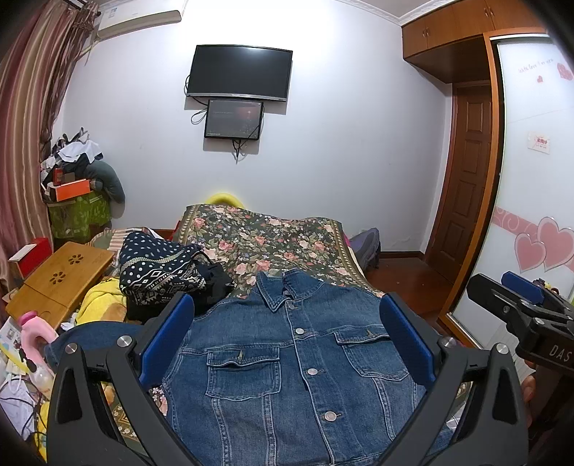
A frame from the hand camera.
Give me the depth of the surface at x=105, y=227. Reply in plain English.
About 138 centimetres from the camera.

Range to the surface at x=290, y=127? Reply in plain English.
That's 154 centimetres.

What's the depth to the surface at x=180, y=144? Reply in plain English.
Its depth is about 142 centimetres.

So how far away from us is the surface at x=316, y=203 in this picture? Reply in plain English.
Somewhere near 181 centimetres.

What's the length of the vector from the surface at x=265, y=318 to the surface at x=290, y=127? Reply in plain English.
About 145 centimetres apart.

